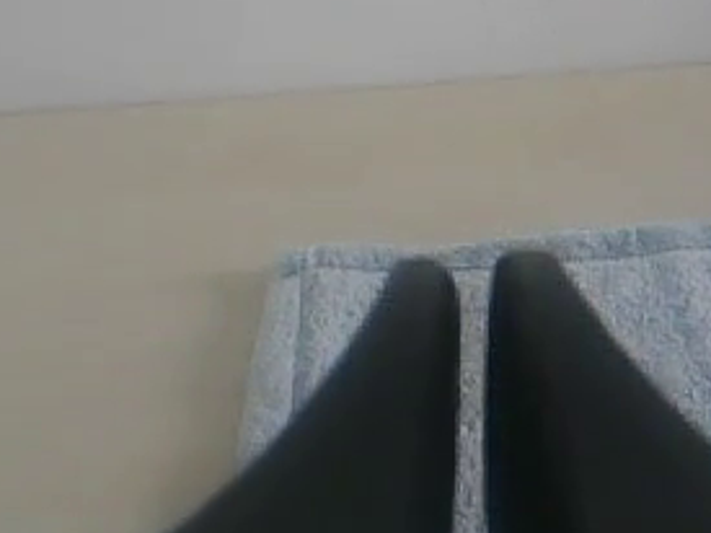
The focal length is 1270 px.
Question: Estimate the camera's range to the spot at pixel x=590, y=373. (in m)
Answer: About 0.093 metres

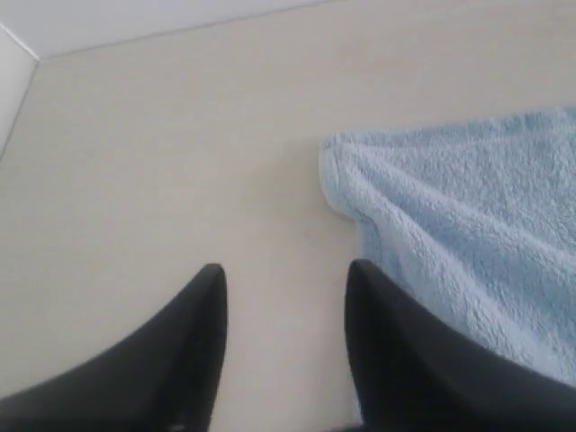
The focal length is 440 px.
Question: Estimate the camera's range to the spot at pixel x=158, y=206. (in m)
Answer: About 0.398 metres

